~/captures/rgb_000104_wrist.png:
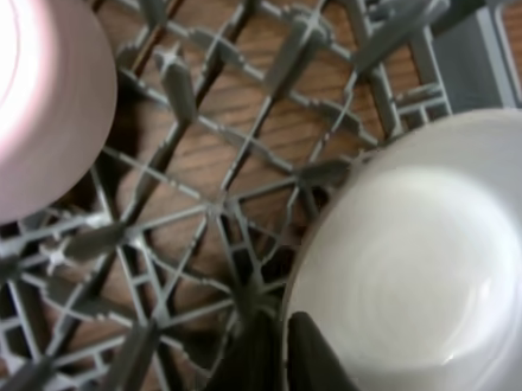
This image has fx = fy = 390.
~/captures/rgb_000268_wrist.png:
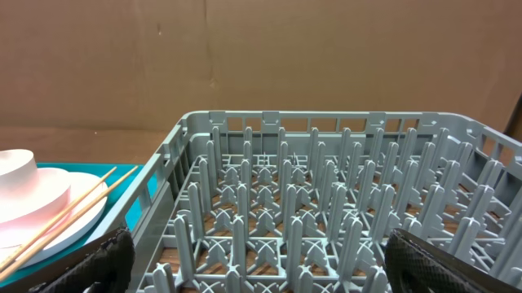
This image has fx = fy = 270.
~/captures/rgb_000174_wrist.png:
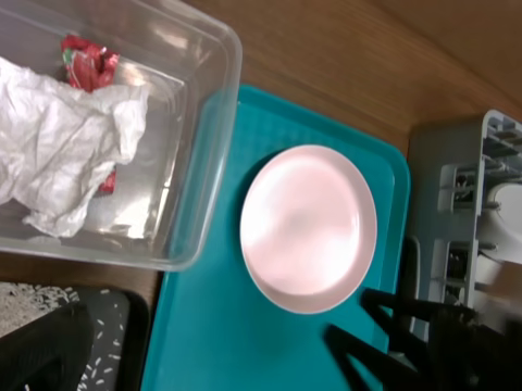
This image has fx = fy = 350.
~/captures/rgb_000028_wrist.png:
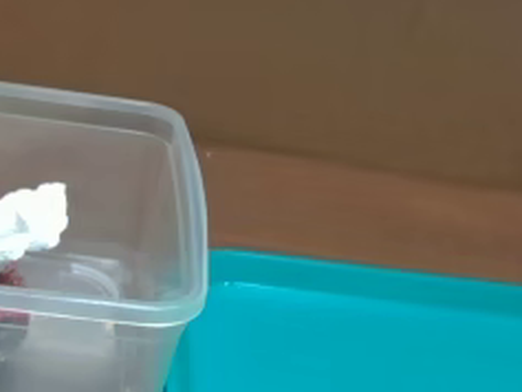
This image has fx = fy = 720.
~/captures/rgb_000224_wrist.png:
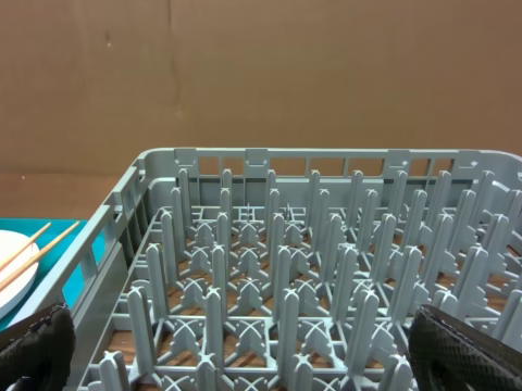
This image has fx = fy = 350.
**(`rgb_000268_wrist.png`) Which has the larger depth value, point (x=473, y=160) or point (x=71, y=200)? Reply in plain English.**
Probably point (x=473, y=160).

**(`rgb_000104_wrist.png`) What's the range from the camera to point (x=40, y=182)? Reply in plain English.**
Close to 0.144 m.

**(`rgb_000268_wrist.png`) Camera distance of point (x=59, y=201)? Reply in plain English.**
It's about 0.322 m away.

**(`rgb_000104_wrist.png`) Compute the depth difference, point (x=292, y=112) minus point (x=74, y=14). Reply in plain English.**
0.084 m more distance.

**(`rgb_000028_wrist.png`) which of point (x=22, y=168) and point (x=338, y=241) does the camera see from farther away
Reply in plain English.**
Point (x=338, y=241) lies farther out.

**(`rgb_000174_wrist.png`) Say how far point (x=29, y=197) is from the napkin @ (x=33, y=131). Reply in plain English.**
It comes to 0.050 m.

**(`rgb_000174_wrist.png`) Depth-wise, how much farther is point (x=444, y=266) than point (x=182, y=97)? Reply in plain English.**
By about 0.084 m.

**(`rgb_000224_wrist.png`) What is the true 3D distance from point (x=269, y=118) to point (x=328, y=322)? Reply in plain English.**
0.365 m or so.

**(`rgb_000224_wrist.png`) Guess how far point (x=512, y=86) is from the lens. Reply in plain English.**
Its depth is about 0.558 m.

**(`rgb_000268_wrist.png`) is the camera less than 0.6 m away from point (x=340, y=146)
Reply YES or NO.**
YES.

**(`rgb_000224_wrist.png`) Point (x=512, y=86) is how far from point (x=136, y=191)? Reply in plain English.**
roughly 0.576 m

